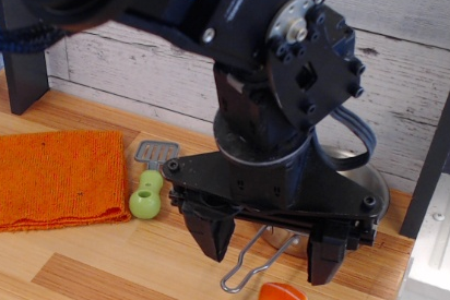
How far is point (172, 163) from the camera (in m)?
0.320
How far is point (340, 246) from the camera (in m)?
0.300
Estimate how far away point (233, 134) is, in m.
0.265
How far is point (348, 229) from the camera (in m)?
0.301
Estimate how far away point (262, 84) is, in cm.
23.1
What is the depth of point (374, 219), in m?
0.306
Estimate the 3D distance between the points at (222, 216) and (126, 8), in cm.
18.7
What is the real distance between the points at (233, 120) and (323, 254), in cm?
8.9
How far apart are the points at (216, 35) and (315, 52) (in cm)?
4.5
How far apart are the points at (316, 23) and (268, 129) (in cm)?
4.8
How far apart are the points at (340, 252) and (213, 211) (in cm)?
6.3
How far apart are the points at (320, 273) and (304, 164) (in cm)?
6.0
